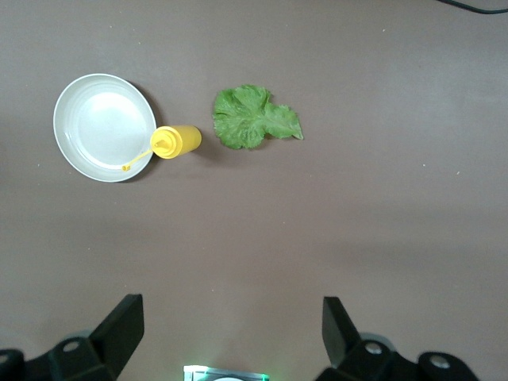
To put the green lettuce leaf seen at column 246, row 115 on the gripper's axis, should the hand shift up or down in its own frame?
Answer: Up.
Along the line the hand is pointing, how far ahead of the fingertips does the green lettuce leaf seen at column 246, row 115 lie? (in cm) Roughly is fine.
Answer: 41 cm.
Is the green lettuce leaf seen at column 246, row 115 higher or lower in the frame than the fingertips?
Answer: Higher.
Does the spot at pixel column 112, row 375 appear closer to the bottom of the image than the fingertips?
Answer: Yes.
